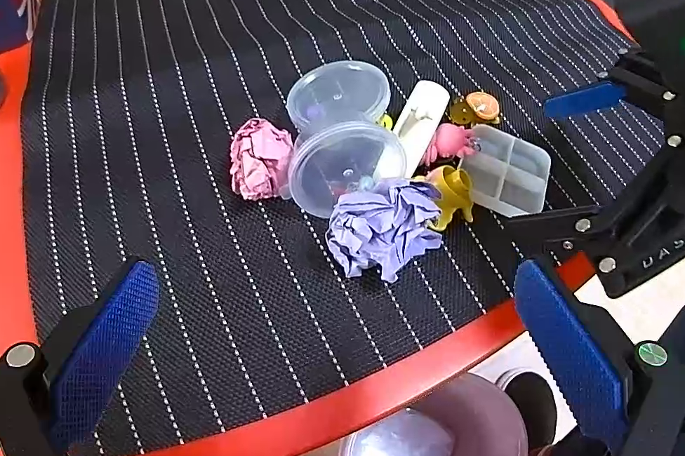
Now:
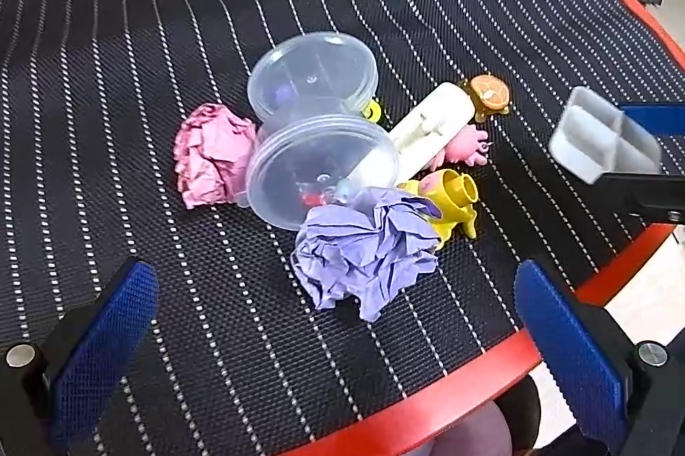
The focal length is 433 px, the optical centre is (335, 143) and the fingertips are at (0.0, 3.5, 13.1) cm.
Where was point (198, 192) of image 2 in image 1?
[252, 184]
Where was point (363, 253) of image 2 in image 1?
[383, 223]
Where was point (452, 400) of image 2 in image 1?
[459, 353]
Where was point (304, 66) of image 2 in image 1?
[329, 88]
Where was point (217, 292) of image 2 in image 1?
[265, 268]
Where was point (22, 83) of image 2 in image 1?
[85, 105]
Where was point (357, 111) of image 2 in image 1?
[373, 120]
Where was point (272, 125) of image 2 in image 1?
[306, 132]
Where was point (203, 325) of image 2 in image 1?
[255, 294]
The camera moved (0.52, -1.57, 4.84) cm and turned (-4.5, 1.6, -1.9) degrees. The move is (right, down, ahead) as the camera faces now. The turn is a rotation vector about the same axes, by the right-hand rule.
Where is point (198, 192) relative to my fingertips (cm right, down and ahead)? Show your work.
Same point in image 1: (252, 184)
Lens distortion: small
Without the rotation = (252, 184) rotated by (4.5, -1.6, 1.9) degrees = (239, 147)
Shift in y = 147 - 192 = -45 px
Pixels from centre = 147 - 143 = 4 px
Depth = (focal length × move down - pixels from centre × move ahead) / shift = (433 × (-1.57) - 4 × 4.84) / (-45) = (-679.81 - 19.36) / (-45) = -699.17 / (-45) = 15.5 cm
Right of the camera ≈ -5.1 cm
Down from the camera ≈ 1.8 cm
Offset = (right, down, depth) - fingertips = (-5.1, 1.8, 15.5) - (0.0, 3.5, 13.1) = (-5.1, -1.7, 2.4) cm
Between the fingers? no
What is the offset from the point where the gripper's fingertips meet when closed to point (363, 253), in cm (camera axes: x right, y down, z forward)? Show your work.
Same point in image 1: (383, 223)
Lens distortion: small
Without the rotation = (383, 223) rotated by (4.5, -1.6, 1.9) degrees = (368, 189)
Shift in y = 189 - 253 = -64 px
Pixels from centre = 189 - 143 = 46 px
Depth = (focal length × move down - pixels from centre × move ahead) / shift = (433 × (-1.57) - 46 × 4.84) / (-64) = (-679.81 - 222.64) / (-64) = -902.45 / (-64) = 14.1 cm
Right of the camera = (x - centre x) × depth / focal length = (363 - 335) × 14.1 / 433 = 0.9 cm
Down from the camera = (y - centre y) × depth / focal length = (253 - 143) × 14.1 / 433 = 3.6 cm
Offset = (right, down, depth) - fingertips = (0.9, 3.6, 14.1) - (0.0, 3.5, 13.1) = (0.9, 0.1, 1.0) cm
Between the fingers? maybe
